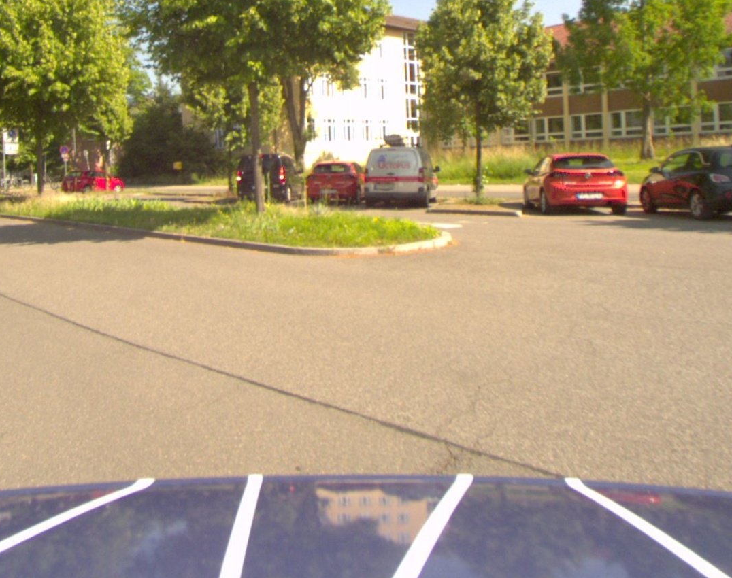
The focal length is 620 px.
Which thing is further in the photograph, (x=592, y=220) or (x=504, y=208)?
(x=504, y=208)

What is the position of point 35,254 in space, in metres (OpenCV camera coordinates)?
(-6.11, -0.54, 10.64)

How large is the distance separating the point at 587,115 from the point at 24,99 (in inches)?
1861

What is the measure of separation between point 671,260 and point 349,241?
4.28 m

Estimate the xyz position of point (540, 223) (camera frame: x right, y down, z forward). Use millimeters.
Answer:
(3588, -1485, 14175)

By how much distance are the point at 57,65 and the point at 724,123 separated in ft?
144

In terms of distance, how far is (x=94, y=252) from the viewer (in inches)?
418

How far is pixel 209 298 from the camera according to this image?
720cm

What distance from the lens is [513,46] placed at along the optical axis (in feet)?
50.7

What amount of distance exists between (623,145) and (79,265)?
46823mm

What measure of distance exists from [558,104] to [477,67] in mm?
38465

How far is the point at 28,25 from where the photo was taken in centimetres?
1524

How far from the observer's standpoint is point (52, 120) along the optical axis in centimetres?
1783

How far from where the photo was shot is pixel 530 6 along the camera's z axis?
1598cm

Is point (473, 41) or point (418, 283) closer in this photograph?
point (418, 283)

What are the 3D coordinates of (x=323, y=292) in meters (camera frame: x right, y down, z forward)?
(-0.55, 0.03, 7.31)

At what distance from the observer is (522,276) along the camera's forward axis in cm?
793

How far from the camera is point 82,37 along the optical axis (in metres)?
16.3

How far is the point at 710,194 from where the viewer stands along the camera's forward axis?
1274 centimetres

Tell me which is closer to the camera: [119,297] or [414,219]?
[119,297]

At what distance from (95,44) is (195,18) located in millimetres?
8435

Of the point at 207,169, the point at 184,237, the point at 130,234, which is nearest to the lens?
the point at 184,237

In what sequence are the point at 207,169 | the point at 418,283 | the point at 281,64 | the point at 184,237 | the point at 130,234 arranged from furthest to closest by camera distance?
the point at 207,169
the point at 130,234
the point at 184,237
the point at 281,64
the point at 418,283
